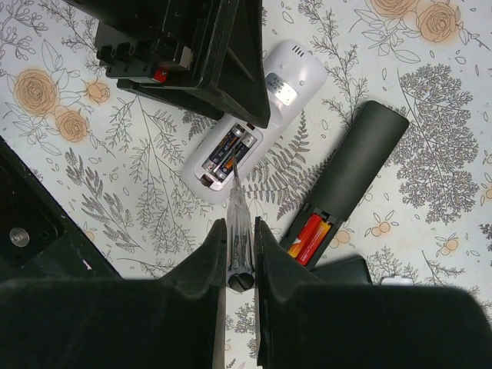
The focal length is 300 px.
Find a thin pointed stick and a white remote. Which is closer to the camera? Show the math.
Thin pointed stick: at (237, 208), depth ~ 15.0 cm
White remote: at (292, 73), depth ~ 22.3 cm
Depths: 15.0 < 22.3
Closer: thin pointed stick
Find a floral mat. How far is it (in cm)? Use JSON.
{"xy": [116, 200], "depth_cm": 27.7}
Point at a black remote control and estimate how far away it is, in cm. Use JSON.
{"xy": [361, 161], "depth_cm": 23.9}
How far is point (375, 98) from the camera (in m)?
0.240
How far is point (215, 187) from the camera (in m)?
0.247
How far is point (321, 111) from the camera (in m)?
0.245
